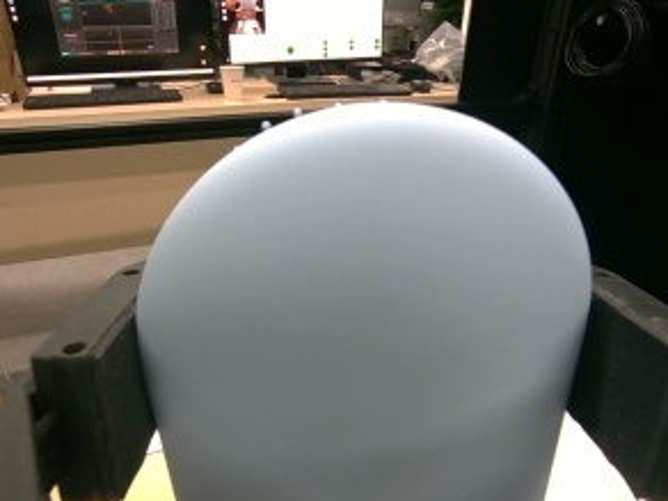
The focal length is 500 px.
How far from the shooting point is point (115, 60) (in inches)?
64.73

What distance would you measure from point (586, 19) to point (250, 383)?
1323mm

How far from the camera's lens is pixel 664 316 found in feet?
0.255

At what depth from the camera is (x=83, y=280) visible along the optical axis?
208.9 centimetres

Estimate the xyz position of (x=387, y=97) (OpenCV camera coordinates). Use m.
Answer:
(0.178, -0.511, 1.657)

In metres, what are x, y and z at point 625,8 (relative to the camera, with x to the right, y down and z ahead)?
(0.613, -0.510, 1.057)

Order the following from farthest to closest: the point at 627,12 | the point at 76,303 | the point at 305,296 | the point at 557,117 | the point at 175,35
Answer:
1. the point at 76,303
2. the point at 175,35
3. the point at 557,117
4. the point at 627,12
5. the point at 305,296

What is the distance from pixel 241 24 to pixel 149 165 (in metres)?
0.624

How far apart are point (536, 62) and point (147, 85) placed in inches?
48.71

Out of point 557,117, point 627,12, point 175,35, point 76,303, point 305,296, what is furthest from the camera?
point 76,303

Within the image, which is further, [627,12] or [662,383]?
[627,12]

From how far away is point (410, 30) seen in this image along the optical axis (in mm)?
3996

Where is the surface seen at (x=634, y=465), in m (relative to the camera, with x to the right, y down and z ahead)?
(0.045, 0.032, 0.076)

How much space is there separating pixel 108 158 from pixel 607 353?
1570mm

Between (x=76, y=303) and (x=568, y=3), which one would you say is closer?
(x=568, y=3)

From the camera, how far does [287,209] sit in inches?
2.77

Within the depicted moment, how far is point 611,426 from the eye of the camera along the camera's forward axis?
0.081 m

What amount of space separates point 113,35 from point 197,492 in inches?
72.47

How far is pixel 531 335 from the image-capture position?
7.6cm

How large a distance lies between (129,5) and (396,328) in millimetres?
1847

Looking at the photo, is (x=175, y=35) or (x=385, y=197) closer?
(x=385, y=197)

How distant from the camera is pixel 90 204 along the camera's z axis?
1.483 meters

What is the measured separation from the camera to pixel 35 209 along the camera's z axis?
4.671ft
